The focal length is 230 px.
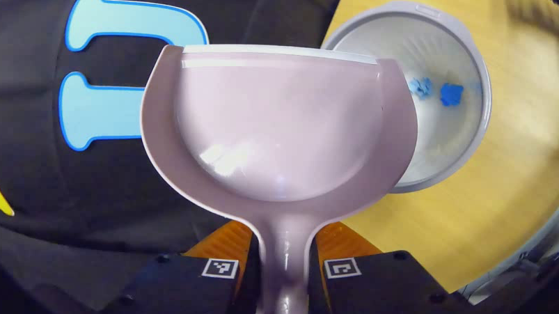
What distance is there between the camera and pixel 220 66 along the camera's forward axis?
154 mm

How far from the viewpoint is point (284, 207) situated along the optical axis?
0.140 meters

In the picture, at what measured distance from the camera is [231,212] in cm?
12.5

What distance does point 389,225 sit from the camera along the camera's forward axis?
46.5cm

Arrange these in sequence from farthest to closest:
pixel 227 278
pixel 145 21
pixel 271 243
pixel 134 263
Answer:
1. pixel 134 263
2. pixel 145 21
3. pixel 271 243
4. pixel 227 278

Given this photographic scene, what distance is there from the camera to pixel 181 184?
0.125 meters

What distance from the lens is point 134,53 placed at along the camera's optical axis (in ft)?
1.154

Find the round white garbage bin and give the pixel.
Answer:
[479, 79]

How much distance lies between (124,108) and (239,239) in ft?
1.558

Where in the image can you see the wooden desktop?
(524, 106)

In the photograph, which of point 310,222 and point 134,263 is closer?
point 310,222

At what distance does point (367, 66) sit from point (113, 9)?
483 mm

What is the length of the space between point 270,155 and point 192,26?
425 mm

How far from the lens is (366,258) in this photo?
80 millimetres

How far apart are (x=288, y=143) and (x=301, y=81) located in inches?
2.11

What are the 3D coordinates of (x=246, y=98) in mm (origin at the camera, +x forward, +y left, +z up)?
(156, 25, 48)

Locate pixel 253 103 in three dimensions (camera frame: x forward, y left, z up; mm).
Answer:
(156, 19, 44)

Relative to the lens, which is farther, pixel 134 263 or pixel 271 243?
pixel 134 263

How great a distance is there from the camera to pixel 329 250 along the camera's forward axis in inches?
3.80

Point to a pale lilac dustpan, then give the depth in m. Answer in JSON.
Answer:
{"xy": [280, 120], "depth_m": 0.157}
